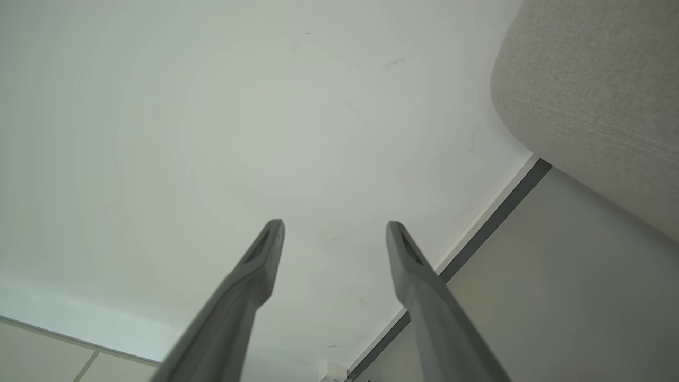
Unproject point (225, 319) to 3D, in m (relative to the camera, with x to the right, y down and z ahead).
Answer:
(-0.030, 0.028, 0.069)

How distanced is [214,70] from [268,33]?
125 millimetres

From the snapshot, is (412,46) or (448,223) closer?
(412,46)

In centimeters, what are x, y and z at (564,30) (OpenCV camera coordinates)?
(20.9, -16.9, 23.1)

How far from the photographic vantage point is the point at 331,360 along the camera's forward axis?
100.6cm

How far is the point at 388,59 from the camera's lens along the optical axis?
0.470 metres

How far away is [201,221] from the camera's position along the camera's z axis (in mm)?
671

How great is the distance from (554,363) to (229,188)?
737 millimetres

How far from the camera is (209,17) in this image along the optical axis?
1.441 feet

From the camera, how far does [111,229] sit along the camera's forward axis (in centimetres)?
68.9

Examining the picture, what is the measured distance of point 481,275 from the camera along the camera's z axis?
665 millimetres

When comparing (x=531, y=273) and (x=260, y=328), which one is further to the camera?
(x=260, y=328)

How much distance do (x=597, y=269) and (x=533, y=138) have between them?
303mm

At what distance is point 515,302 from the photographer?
0.554 metres

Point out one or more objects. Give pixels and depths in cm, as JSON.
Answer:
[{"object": "seat", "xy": [594, 79], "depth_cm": 20.1}]

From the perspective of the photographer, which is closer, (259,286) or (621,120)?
(259,286)

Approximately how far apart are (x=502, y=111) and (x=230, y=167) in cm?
52.8

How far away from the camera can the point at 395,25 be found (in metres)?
0.442
